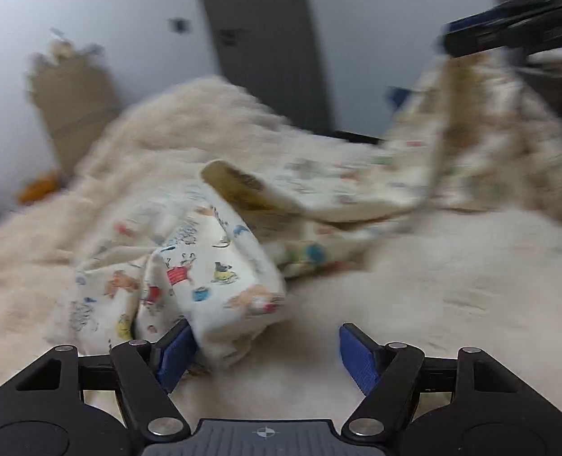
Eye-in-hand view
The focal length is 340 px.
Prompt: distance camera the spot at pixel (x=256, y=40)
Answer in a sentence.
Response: In camera coordinates, the spot at pixel (x=256, y=40) has a depth of 1.93 metres.

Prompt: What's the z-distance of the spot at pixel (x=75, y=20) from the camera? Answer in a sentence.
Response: Seen from the camera, the spot at pixel (x=75, y=20) lies at a depth of 1.38 metres.

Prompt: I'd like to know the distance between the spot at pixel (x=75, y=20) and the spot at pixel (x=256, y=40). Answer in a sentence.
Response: Measured in 3D, the distance from the spot at pixel (x=75, y=20) to the spot at pixel (x=256, y=40) is 1.13 metres.

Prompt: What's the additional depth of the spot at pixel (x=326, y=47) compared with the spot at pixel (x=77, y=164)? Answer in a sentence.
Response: The front-to-back separation from the spot at pixel (x=77, y=164) back to the spot at pixel (x=326, y=47) is 0.69 metres.

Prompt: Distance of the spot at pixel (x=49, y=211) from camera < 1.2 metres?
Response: Yes

